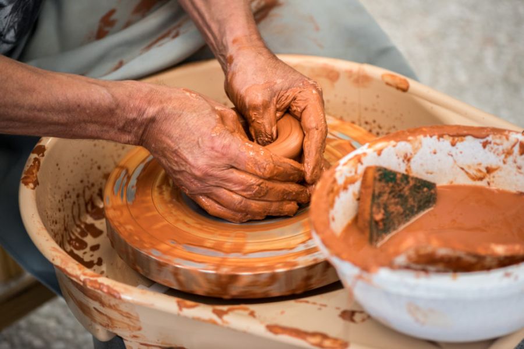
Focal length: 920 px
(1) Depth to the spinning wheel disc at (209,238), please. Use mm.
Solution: The spinning wheel disc at (209,238) sits about 1038 mm away.
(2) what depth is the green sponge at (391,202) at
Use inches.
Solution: Approximately 34.4 in.
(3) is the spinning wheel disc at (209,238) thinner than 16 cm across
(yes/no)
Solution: No.
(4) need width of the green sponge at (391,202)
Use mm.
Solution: Looks like 65 mm.
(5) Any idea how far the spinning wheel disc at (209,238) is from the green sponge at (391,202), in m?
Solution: 0.251 m or so.
